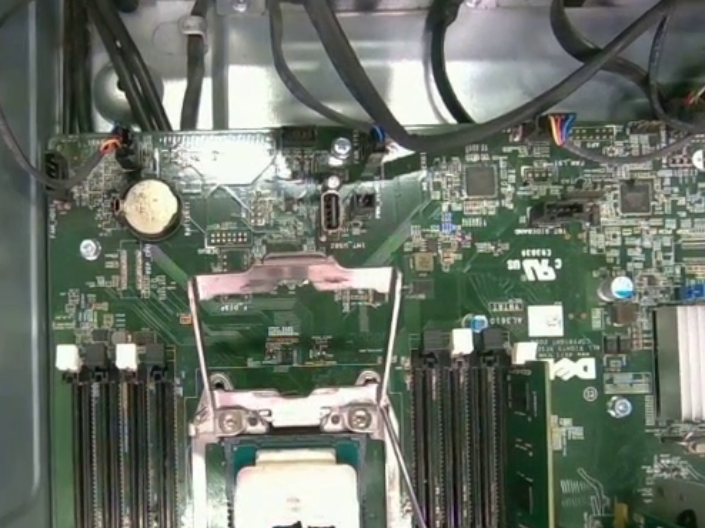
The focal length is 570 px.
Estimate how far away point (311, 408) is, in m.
0.203
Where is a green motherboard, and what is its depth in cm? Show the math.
Location: (523, 263)
Endpoints: (52, 384), (658, 392)
Apparent span = √((658 − 52)² + (392 − 384)²) = 606 px
True span ≈ 22.6 cm
Depth = focal length × true span / apparent span = 570 × 22.6 / 606 = 21.3 cm
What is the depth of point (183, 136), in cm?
21.2
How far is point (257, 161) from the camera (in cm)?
21.2
